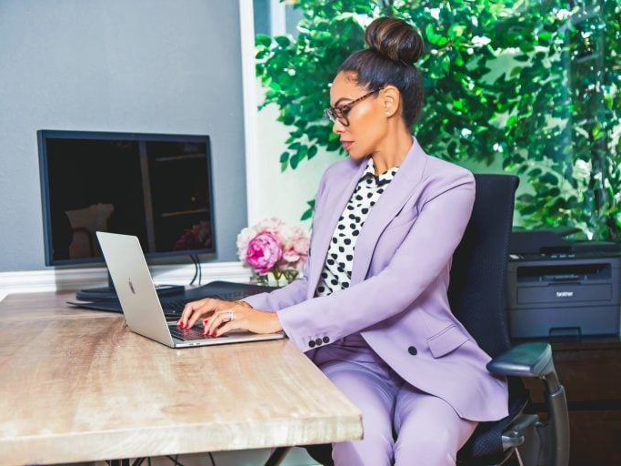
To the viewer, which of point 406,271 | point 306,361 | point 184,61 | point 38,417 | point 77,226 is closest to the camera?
point 38,417

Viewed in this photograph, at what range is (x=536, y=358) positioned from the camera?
173 centimetres

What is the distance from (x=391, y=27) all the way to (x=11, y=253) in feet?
5.00

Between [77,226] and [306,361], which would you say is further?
[77,226]

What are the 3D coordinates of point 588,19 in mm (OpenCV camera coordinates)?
(1071, -821, 3182)

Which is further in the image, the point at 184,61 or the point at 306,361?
the point at 184,61

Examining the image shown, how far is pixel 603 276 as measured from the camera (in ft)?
8.52

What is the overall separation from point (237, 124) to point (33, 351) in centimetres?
152

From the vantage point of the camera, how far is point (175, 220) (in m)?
2.63

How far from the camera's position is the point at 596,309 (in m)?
2.60

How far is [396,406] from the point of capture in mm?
1874

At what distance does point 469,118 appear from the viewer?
315cm

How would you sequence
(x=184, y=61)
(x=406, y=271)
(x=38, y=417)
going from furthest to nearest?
(x=184, y=61) → (x=406, y=271) → (x=38, y=417)

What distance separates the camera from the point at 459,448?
1.76 m

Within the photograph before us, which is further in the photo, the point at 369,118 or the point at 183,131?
the point at 183,131

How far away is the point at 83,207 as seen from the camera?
2.43 meters

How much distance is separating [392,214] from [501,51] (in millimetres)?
1436

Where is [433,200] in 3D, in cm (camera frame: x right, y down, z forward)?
(29, -8, 194)

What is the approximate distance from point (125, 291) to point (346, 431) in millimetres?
816

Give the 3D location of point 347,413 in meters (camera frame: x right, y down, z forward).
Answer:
(0.05, 0.24, 1.09)

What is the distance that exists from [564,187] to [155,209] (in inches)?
63.3

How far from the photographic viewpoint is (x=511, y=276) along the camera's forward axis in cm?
259

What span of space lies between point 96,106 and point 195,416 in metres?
1.95
